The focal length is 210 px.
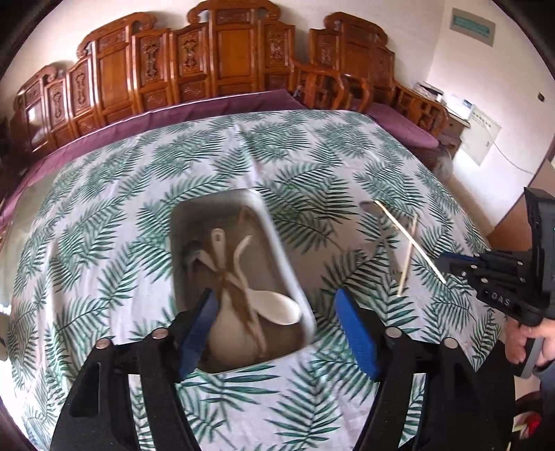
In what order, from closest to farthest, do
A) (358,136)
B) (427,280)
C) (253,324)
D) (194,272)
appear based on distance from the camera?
(253,324)
(194,272)
(427,280)
(358,136)

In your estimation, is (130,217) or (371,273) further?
(130,217)

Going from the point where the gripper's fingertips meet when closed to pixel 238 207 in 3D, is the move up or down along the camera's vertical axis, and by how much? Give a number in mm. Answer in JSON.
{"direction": "up", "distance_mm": 74}

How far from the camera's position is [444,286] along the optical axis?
26.8 centimetres

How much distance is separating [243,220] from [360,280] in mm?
183

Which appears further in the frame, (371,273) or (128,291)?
(371,273)

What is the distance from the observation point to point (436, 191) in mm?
426

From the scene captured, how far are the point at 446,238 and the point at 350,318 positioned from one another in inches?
15.30

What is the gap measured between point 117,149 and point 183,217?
424mm

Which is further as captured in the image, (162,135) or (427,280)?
(162,135)

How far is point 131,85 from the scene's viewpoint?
0.738 metres

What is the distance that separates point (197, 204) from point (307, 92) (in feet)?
3.097

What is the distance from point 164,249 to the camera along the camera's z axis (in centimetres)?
27.2

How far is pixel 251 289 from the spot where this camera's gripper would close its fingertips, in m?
0.126

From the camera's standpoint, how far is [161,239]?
0.281 m

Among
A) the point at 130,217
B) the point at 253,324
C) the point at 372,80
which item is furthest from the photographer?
the point at 372,80

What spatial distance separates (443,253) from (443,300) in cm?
12.6

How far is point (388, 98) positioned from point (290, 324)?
1.697 m

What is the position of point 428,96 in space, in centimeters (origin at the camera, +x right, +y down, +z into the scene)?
(116.8, -107.7, 107.0)

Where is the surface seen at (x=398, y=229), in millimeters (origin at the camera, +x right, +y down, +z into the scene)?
(210, -11, 330)

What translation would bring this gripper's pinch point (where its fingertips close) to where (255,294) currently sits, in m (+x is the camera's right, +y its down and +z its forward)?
(-0.024, 0.031, 0.105)

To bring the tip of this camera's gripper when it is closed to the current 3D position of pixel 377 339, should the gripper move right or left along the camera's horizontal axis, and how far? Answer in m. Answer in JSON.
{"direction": "right", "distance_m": 0.039}

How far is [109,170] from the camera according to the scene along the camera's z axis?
1.232 ft

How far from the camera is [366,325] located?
7.9 cm

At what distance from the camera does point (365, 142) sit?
1.684ft

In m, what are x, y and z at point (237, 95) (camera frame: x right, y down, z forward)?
(-0.216, -0.764, 0.965)

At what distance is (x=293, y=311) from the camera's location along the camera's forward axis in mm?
216
